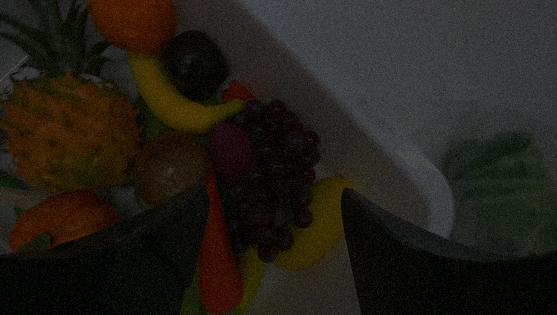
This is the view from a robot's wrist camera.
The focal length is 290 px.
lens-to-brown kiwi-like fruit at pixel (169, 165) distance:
24 cm.
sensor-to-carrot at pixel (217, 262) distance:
26 cm.
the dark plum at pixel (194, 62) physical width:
6 cm.
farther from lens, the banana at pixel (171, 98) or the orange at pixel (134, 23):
The banana.
